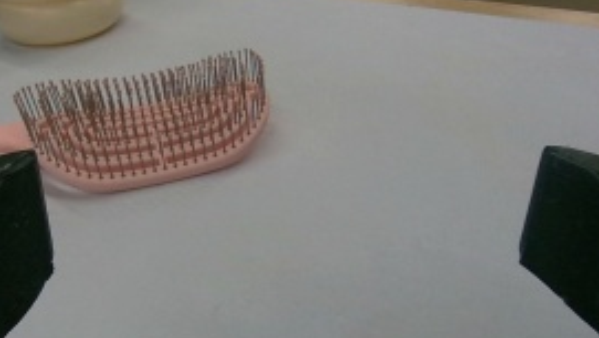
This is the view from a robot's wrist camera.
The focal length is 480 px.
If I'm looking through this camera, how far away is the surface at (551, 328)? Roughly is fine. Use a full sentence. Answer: The camera sees the surface at (551, 328) at a depth of 16 centimetres.
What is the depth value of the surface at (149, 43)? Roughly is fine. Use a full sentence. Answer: The surface at (149, 43) has a depth from the camera of 35 centimetres.
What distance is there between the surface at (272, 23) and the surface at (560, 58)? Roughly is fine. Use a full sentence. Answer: The straight-line distance between the surface at (272, 23) and the surface at (560, 58) is 20 centimetres.
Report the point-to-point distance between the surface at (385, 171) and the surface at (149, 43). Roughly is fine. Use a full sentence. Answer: The straight-line distance between the surface at (385, 171) and the surface at (149, 43) is 22 centimetres.
